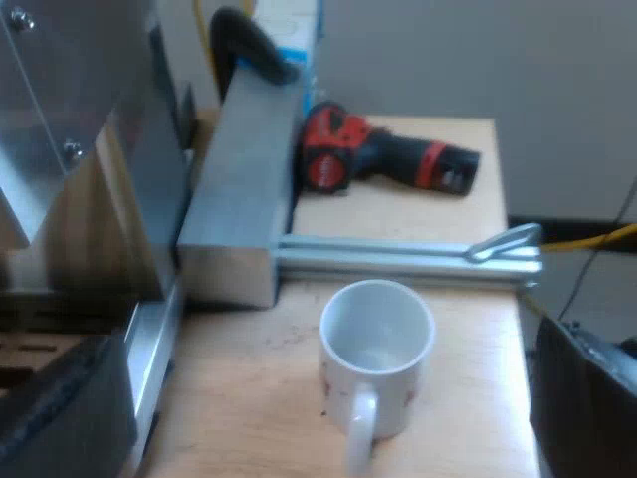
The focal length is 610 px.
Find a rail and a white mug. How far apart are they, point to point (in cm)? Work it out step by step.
Rail: at (409, 256), depth ≈ 56.9 cm
White mug: at (376, 344), depth ≈ 48.9 cm
Offset across the image ≈ 7.9 cm
Depth offset = 56.9 − 48.9 = 8.0 cm
Straight-line distance = √(offset across the image² + depth offset²) = √(7.9² + 8.0²) = 11.2 cm
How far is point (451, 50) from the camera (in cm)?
133.0
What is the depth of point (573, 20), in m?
1.255
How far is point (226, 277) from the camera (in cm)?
52.8
